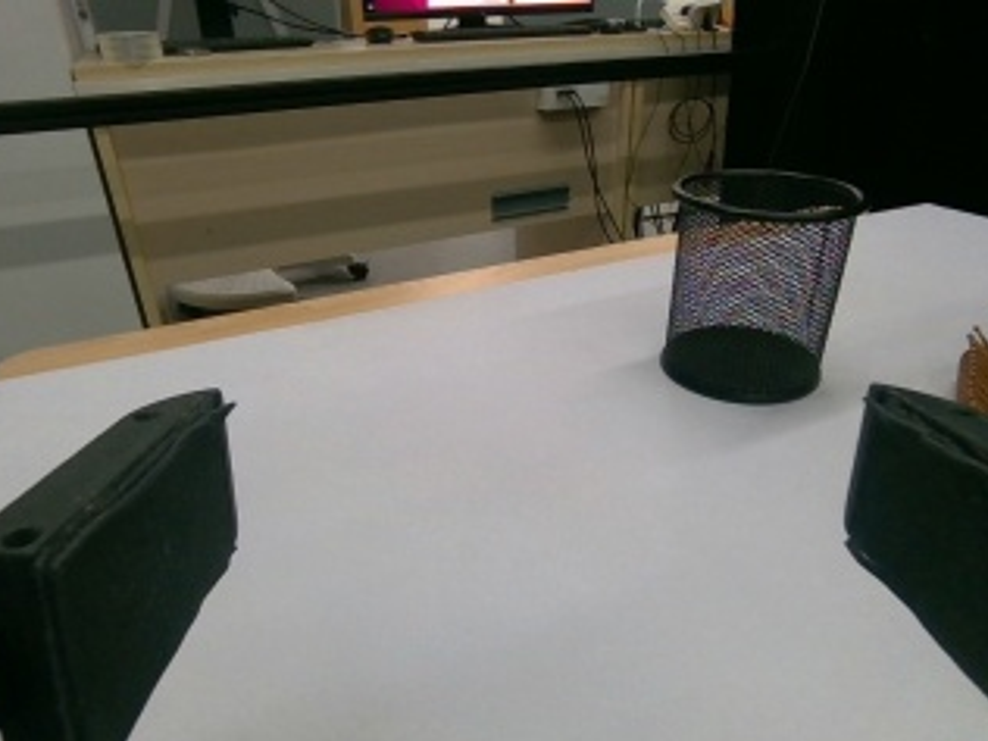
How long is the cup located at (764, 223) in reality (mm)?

Estimated 125 millimetres.

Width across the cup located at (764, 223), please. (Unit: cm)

Around 7.5 centimetres, I'd say.

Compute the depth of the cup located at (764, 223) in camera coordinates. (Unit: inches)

11.7 inches from the camera.

